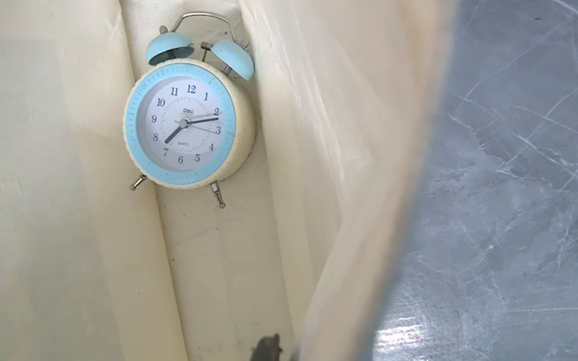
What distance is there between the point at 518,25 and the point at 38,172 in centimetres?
35.3

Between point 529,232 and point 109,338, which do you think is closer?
point 109,338

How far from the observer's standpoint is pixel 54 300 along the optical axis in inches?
10.18

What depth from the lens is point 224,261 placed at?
1.089ft

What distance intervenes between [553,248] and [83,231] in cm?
34.5

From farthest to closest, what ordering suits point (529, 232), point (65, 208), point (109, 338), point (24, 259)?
point (529, 232) > point (109, 338) > point (65, 208) > point (24, 259)

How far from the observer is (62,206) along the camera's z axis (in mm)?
267

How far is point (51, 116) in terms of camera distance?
26.4 centimetres

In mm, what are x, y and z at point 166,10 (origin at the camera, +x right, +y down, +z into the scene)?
(-99, -128, 311)

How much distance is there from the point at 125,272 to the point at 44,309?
0.192 ft

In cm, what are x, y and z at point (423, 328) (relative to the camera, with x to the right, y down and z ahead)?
(10.6, 10.6, 32.6)

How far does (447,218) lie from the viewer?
0.315 meters

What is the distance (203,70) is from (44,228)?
13.6cm

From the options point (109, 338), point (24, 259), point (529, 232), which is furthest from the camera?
point (529, 232)

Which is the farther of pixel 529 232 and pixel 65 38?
pixel 529 232

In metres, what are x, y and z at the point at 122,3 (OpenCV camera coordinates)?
(-0.135, -0.134, 0.313)

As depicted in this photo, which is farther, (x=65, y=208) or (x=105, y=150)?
(x=105, y=150)

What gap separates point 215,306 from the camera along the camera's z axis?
33.7 centimetres

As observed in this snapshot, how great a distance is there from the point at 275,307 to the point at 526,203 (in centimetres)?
21.0

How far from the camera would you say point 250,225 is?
326 millimetres

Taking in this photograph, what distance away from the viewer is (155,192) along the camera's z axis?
33.0 centimetres

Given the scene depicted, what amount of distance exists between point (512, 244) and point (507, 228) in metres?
0.012

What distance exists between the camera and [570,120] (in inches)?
11.79
